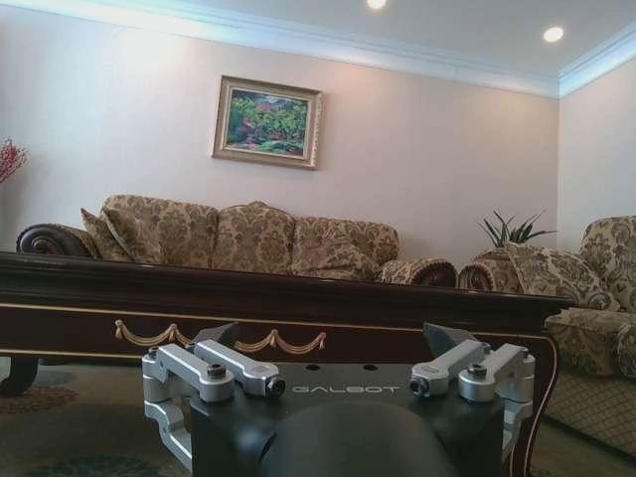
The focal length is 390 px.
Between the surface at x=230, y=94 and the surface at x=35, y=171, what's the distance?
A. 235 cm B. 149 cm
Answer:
B
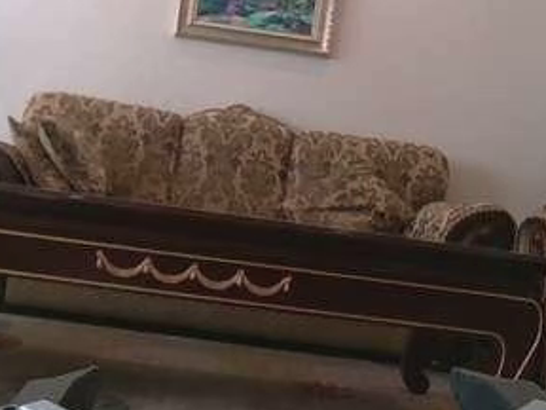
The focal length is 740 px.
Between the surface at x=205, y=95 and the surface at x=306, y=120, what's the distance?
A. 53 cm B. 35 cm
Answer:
A
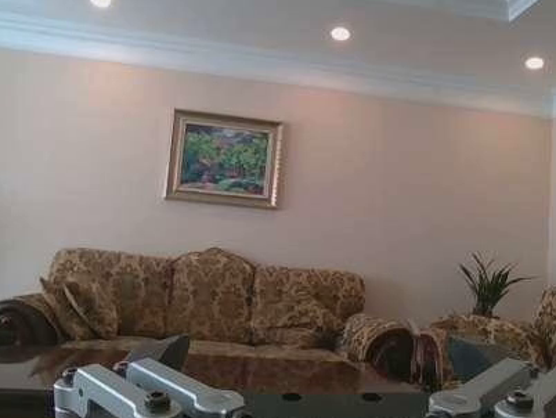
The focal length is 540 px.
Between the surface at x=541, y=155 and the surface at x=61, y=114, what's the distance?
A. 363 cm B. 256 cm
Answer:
A
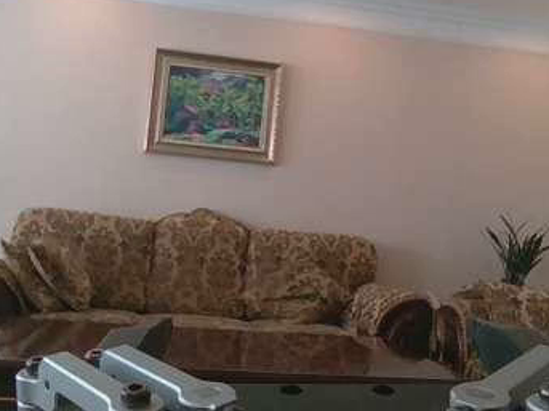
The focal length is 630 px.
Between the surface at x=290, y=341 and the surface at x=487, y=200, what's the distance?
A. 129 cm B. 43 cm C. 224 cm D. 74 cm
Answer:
C
